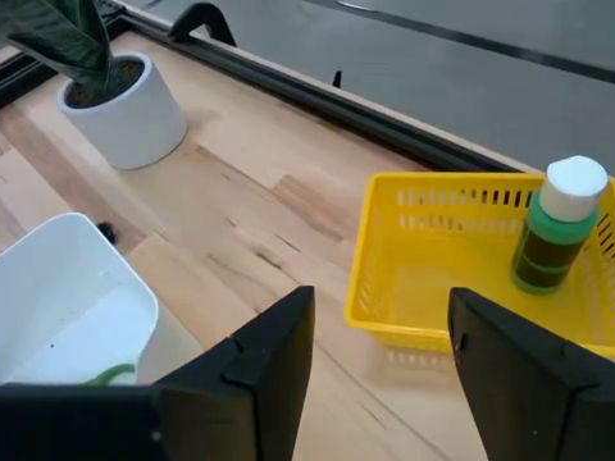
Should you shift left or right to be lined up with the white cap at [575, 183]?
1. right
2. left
1
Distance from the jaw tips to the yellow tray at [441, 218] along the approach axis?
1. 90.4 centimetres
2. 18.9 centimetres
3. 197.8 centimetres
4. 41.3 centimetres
2
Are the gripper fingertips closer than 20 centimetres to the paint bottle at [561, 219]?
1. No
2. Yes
2
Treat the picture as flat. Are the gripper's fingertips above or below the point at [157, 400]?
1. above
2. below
1
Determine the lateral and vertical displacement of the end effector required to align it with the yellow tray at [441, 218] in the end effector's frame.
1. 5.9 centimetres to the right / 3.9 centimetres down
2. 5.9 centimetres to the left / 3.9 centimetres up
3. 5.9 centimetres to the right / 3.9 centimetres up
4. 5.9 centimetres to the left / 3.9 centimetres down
1
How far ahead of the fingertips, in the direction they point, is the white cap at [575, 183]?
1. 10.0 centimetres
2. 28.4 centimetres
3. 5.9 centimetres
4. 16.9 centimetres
1
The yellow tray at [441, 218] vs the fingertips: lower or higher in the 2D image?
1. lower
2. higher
2
